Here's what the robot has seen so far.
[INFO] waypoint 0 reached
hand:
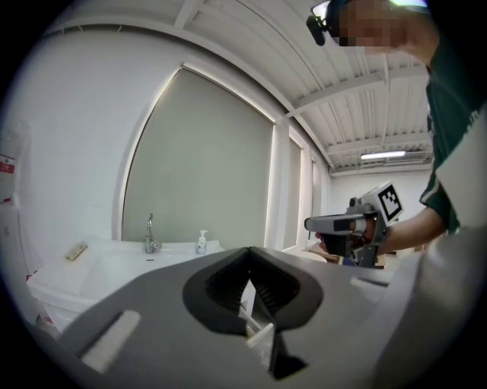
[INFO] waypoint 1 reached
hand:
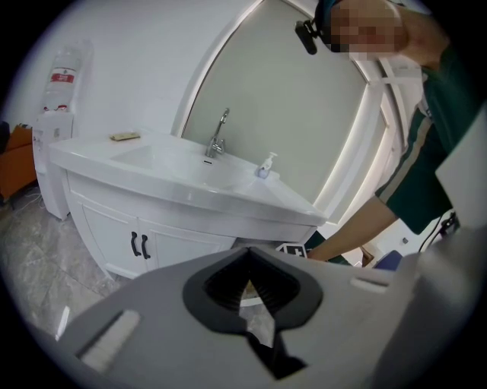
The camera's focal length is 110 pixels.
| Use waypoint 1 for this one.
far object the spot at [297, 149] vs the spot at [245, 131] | The spot at [297, 149]. |
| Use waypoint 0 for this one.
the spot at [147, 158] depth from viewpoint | 70.5 cm. |
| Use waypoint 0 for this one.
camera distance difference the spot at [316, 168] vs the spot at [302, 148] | 48.6 cm. |
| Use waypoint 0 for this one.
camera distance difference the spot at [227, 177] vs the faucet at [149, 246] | 63.8 cm. |
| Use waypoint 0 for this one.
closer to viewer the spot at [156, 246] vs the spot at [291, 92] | The spot at [156, 246]. |
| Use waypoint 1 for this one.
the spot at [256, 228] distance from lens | 34.1 cm. |
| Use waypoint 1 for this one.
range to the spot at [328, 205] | 119.5 cm. |
